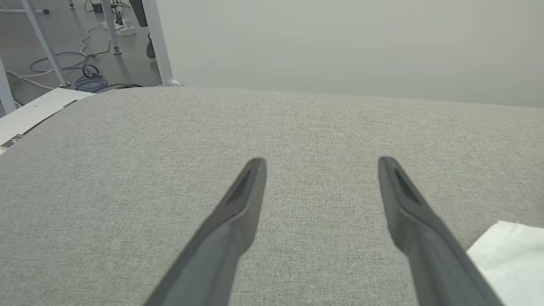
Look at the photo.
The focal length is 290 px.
point 454,153 or point 356,55 nearer to camera
(A) point 454,153
(B) point 356,55

(A) point 454,153

Between point 454,153 and point 395,193, how far is it?
(A) 67.6 cm
(B) 109.3 cm
(C) 25.9 cm
(D) 41.9 cm

(C) 25.9 cm

Check whether point 60,42 lies at a greater depth than point 395,193.
(A) No
(B) Yes

(B) Yes

